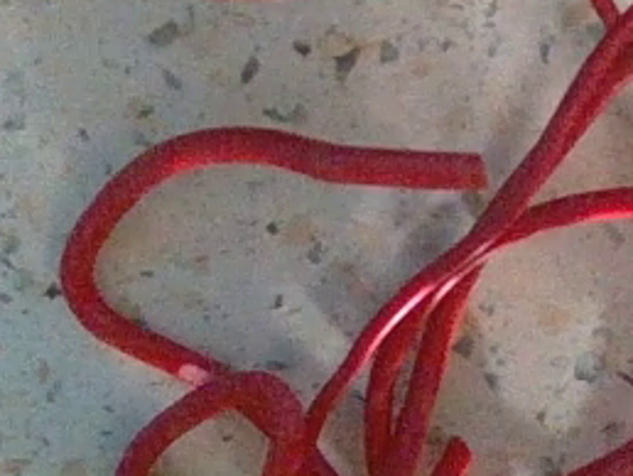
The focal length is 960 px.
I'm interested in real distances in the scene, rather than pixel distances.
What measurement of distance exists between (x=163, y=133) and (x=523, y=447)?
49 millimetres

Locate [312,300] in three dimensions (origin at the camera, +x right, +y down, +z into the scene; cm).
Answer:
(0.0, 0.6, 9.5)

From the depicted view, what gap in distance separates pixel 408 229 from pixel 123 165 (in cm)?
2.8

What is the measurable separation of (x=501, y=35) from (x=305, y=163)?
0.075 ft

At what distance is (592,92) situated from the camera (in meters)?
0.09

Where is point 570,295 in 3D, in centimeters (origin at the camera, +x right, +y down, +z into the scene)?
(2.7, 0.6, 9.8)

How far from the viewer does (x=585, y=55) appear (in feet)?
0.31

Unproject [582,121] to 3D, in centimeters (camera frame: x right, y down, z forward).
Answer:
(2.6, -1.1, 9.1)

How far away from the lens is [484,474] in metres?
0.10

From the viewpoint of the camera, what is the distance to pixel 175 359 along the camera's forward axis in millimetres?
94

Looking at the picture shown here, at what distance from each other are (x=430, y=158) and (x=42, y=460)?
0.05 metres

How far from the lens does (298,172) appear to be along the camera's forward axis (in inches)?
3.64

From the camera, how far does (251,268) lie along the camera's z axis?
0.09 meters

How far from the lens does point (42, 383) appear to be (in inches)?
3.69

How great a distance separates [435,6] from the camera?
91 mm

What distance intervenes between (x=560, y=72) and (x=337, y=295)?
3.2 centimetres

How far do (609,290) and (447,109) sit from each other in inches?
1.03

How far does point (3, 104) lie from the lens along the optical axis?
0.09 metres
